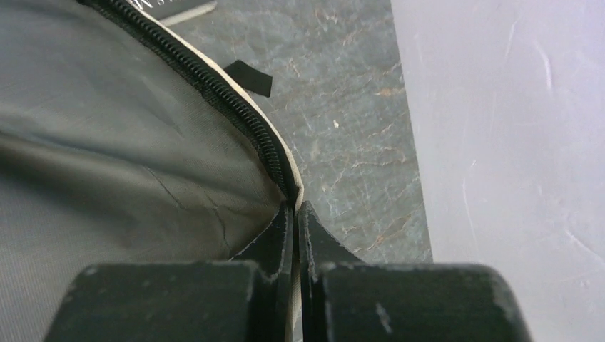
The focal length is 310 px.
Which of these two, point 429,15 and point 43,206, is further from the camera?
point 429,15

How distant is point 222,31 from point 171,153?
0.557ft

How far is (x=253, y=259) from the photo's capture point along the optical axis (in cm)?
8.0

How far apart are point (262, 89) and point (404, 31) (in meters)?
0.296

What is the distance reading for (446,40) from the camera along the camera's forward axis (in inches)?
17.54

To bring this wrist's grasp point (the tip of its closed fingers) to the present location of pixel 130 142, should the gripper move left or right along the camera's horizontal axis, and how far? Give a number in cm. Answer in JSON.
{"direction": "left", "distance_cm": 11.7}

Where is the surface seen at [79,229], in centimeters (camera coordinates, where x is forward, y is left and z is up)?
(19.4, 14.0, -3.7)

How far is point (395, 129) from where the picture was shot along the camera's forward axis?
446 millimetres

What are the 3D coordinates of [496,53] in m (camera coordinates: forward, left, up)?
(0.391, -0.250, 0.152)

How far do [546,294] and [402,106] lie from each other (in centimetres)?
29.6

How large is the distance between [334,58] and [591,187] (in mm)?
319

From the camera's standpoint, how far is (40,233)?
0.183 m

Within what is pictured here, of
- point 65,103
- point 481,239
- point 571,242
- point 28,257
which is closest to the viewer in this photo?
point 28,257

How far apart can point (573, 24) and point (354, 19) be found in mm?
248

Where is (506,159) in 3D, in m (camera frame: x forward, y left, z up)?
(0.386, -0.259, 0.016)

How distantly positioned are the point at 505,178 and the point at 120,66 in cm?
42.9

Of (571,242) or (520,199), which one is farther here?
(520,199)

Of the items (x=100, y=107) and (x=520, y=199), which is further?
(x=520, y=199)

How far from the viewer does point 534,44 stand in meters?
0.356

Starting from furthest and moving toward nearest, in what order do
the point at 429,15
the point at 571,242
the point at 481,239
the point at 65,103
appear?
the point at 429,15
the point at 481,239
the point at 571,242
the point at 65,103

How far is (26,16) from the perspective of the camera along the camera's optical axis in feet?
0.635

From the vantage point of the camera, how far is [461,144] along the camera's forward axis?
43.2 centimetres

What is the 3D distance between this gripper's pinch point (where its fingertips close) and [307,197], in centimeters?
20.0

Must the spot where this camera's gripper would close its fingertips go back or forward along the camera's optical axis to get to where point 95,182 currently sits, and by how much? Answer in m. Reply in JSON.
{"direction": "forward", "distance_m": 0.049}

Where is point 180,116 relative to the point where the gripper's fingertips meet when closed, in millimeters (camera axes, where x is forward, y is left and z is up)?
(72, 85, 57)

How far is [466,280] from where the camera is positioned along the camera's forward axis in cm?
3.3

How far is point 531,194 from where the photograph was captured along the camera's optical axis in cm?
36.5
